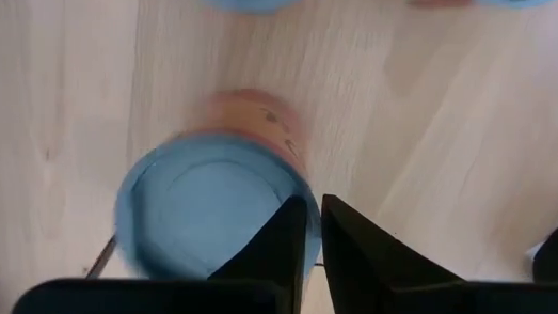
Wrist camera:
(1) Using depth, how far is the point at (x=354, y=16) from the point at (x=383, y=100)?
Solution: 4.6 centimeters
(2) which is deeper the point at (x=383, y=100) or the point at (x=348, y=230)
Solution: the point at (x=383, y=100)
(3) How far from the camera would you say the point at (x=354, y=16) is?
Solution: 16.7 centimeters
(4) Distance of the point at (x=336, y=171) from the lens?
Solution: 19.4 centimeters
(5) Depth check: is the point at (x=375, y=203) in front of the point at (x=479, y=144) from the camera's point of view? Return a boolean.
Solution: true
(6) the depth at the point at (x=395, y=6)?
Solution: 16.6 centimeters
